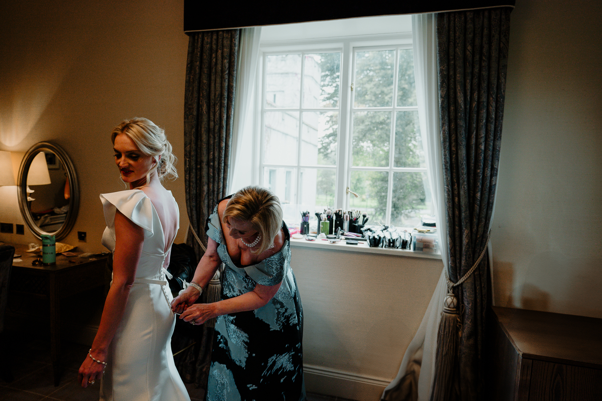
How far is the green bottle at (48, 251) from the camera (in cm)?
243.9
